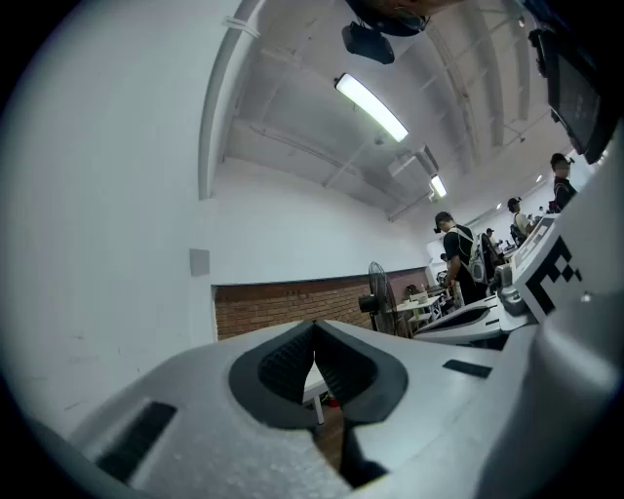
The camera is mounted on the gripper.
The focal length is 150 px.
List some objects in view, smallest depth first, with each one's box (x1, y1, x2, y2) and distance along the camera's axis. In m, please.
1. white table: [395, 295, 442, 320]; 1.832 m
2. fluorescent ceiling light: [431, 175, 447, 197]; 2.552 m

